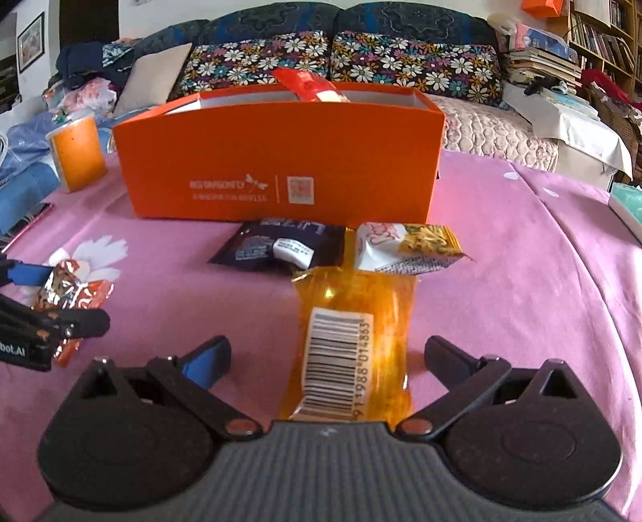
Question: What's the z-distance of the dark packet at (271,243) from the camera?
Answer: 19.0 centimetres

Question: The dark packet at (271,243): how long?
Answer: 8.4 centimetres

